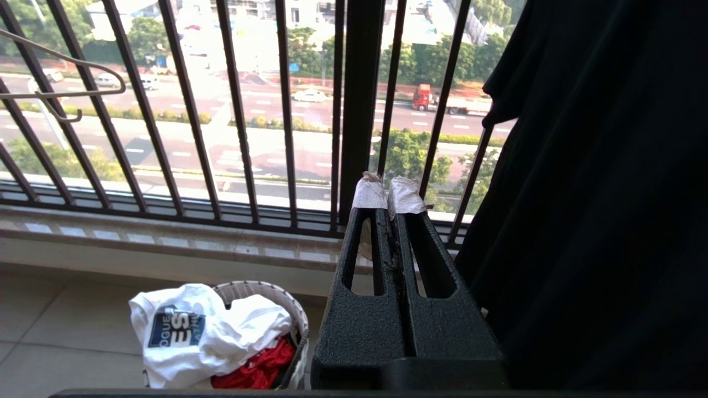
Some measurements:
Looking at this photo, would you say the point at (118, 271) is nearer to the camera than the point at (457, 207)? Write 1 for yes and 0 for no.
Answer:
0
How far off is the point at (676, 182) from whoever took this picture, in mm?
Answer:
328 millimeters.
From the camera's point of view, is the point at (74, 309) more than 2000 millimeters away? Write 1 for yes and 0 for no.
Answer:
0
